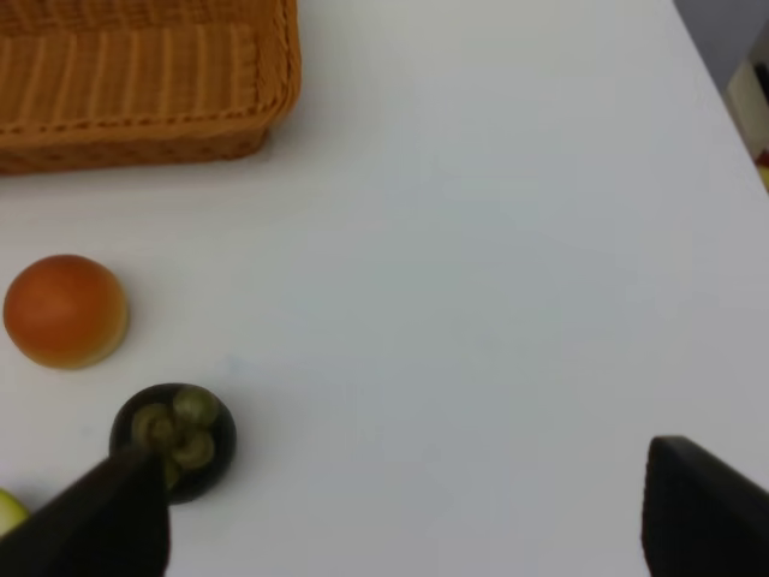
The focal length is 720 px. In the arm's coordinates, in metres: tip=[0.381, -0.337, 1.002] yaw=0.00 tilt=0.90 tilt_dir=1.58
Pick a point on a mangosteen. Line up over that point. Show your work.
Mangosteen: pixel (178, 436)
Going straight down, the gripper lands: below the picture
Offset right in the picture ~ -0.108 m
Offset up in the picture ~ 0.082 m
Picture right, in the arm's axes = (cos(yaw), sin(yaw)) = (cos(0.00), sin(0.00)) = (1.000, 0.000)
Picture up, in the arm's axes = (-sin(yaw), cos(yaw)) = (0.000, 1.000)
Move = offset right * picture right + offset up * picture up = -0.108 * (1.000, 0.000) + 0.082 * (0.000, 1.000) = (-0.108, 0.082) m
Goal = tip + move = (0.381, -0.337) + (-0.108, 0.082) = (0.273, -0.255) m
Length of the move = sqrt((-0.108)**2 + 0.082**2) = 0.136 m
Lined up before the move (within 0.02 m)? 0.136 >= 0.02, so no
